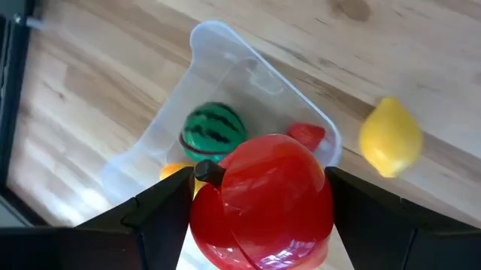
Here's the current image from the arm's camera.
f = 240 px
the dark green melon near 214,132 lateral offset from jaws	Left by 0.035 metres.
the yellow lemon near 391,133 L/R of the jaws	Right.
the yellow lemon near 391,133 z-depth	0.178 metres.
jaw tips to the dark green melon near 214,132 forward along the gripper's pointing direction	0.109 metres.
